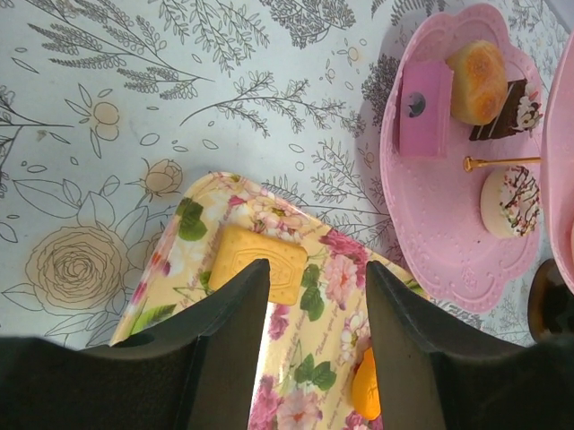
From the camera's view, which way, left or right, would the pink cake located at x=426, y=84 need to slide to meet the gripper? Left.
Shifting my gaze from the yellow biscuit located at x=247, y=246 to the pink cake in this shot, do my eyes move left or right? Right.
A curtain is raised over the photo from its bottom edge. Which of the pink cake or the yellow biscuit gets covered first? The yellow biscuit.
